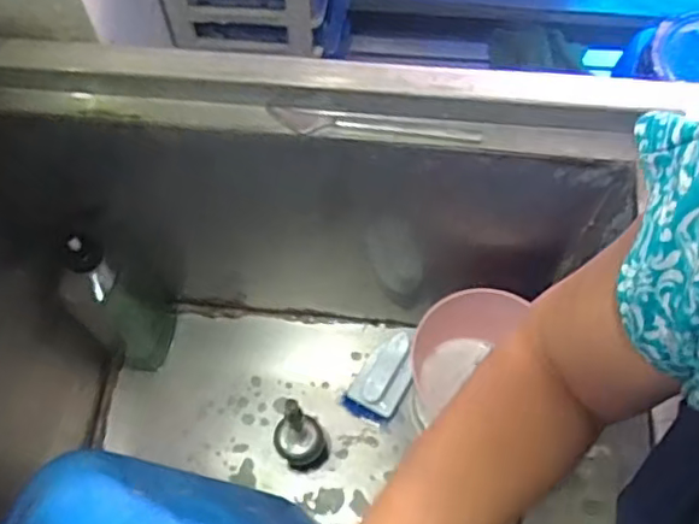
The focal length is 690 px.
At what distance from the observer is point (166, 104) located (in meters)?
0.556

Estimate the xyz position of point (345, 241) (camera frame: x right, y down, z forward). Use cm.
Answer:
(-0.5, -2.3, 85.1)

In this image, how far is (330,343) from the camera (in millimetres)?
872

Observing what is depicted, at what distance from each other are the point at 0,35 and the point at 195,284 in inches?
15.90

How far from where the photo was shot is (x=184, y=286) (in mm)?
905

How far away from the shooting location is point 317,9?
0.733m

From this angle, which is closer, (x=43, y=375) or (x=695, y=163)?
(x=695, y=163)

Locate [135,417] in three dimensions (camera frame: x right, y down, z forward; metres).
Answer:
(-0.259, 0.189, 0.822)

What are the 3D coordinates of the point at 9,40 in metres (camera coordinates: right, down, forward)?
(-0.259, -0.167, 0.544)

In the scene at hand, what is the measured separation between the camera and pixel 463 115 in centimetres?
54.1

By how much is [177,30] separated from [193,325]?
351 mm

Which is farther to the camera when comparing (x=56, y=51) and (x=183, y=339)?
(x=183, y=339)

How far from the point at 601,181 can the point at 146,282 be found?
0.533 meters

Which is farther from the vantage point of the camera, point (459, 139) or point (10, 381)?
point (10, 381)

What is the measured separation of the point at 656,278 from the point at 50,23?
1.638ft

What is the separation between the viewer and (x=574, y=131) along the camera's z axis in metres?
0.543

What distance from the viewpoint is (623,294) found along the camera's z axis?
0.296m

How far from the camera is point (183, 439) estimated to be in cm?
81.9

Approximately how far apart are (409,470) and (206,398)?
1.642 feet

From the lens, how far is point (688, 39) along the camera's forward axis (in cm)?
61.5

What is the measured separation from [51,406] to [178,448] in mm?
153

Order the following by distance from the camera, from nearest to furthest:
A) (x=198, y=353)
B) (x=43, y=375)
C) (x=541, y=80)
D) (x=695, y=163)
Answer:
1. (x=695, y=163)
2. (x=541, y=80)
3. (x=43, y=375)
4. (x=198, y=353)

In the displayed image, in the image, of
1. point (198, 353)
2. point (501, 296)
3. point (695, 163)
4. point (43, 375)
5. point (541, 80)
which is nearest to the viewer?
point (695, 163)
